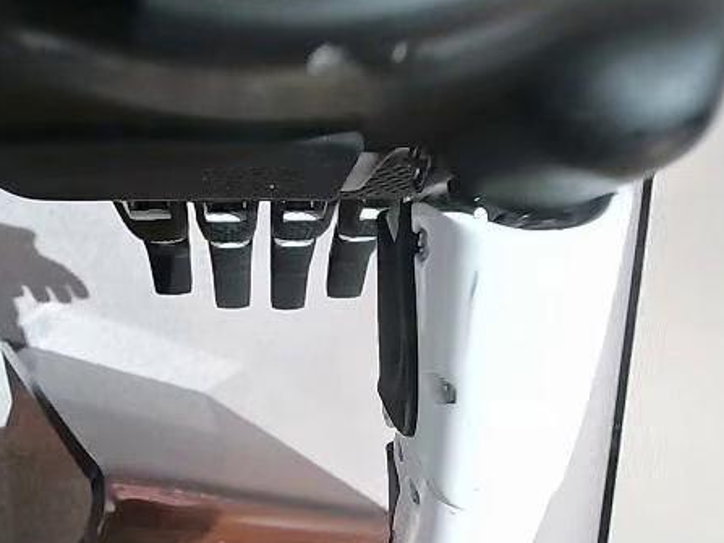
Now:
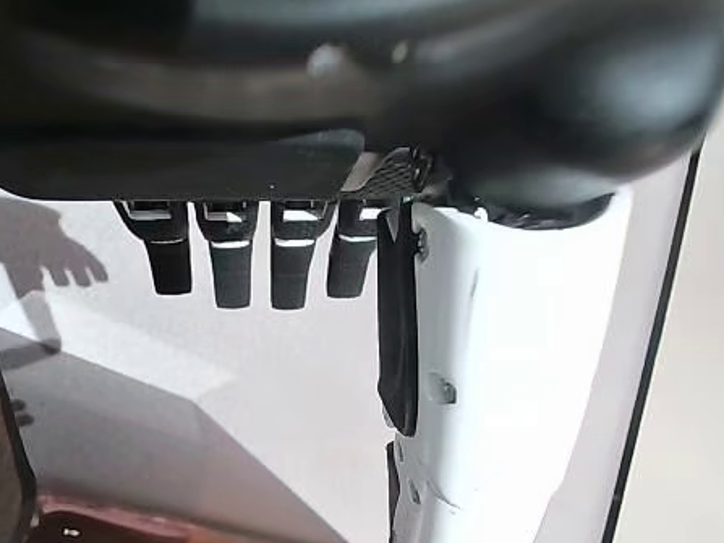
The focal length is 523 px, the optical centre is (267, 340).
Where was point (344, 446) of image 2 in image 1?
[352, 422]
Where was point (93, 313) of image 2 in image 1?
[103, 319]
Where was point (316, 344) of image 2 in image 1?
[316, 327]
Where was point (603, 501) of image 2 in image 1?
[601, 449]
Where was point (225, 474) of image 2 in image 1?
[255, 454]
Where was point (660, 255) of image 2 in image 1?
[631, 206]
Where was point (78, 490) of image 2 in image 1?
[138, 476]
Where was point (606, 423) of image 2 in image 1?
[597, 374]
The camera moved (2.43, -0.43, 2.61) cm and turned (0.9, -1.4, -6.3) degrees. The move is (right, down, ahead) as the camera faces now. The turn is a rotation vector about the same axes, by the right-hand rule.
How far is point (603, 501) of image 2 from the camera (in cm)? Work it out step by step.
Same point in image 1: (601, 449)
Lens distortion: small
Without the rotation = (601, 449) rotated by (-0.9, 1.4, 6.3) degrees = (606, 497)
Disparity in y = 497 - 501 = -4 px, too small to triangulate
Depth ~ 151.5 cm
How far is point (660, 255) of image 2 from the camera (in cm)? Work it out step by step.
Same point in image 1: (631, 206)
Lens distortion: small
Without the rotation = (631, 206) rotated by (-0.9, 1.4, 6.3) degrees = (661, 254)
Disparity in x = 661 - 660 = 1 px, too small to triangulate
Depth ~ 159.2 cm
